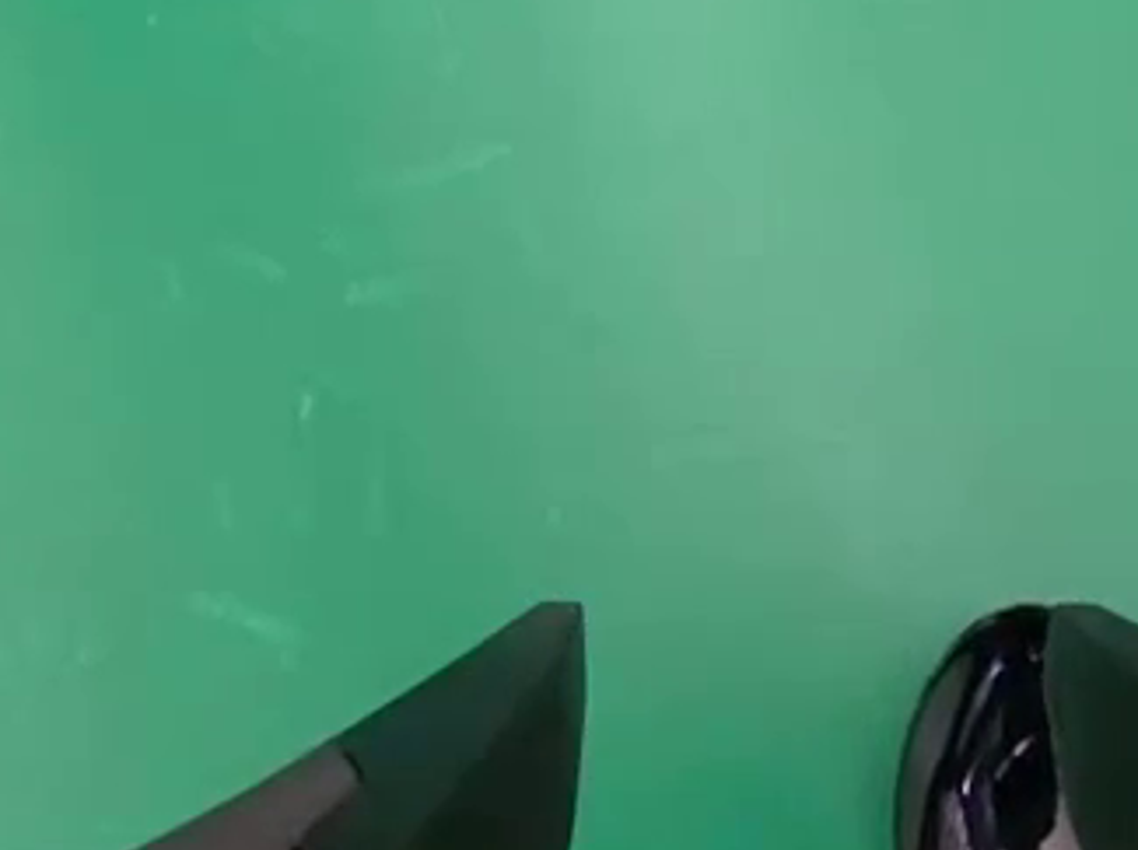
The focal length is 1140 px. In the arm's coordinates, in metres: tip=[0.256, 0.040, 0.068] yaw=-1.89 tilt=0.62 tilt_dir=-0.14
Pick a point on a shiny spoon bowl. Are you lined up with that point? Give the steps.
Shiny spoon bowl: at (992, 806)
Spot straight below the gripper: (837, 677)
Gap right in the image ~ 0.021 m
Gap up in the image ~ -0.018 m
Image right, in the arm's axes = (cos(yaw), sin(yaw)) = (cos(-1.89), sin(-1.89)) = (-0.314, -0.949)
Image up, in the arm's axes = (-sin(yaw), cos(yaw)) = (0.949, -0.314)
Move = gap right * image right + gap up * image up = 0.021 * (-0.314, -0.949) + (-0.018) * (0.949, -0.314) = (-0.024, -0.014) m
Target = tip + move = (0.256, 0.040) + (-0.024, -0.014) = (0.232, 0.026) m
Distance to move = sqrt((-0.024)**2 + (-0.014)**2) = 0.028 m
Lined up (within 0.02 m)? 0.028 >= 0.02, so no
